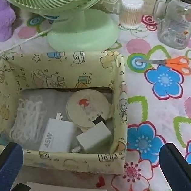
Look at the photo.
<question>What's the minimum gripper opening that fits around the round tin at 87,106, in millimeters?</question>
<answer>73 mm</answer>
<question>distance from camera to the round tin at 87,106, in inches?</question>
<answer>12.4 in</answer>
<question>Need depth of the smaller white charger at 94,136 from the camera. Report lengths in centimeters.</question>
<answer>25.7 cm</answer>
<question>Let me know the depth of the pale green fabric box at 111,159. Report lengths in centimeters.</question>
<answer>18.9 cm</answer>
